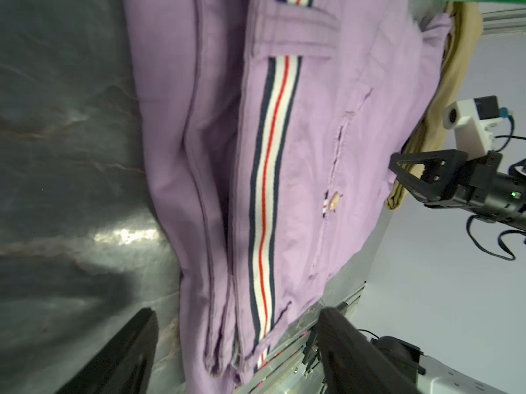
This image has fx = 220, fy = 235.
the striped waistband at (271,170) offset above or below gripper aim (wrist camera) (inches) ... up by 2.0
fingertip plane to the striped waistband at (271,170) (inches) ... 1.2
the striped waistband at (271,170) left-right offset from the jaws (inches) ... right by 0.7
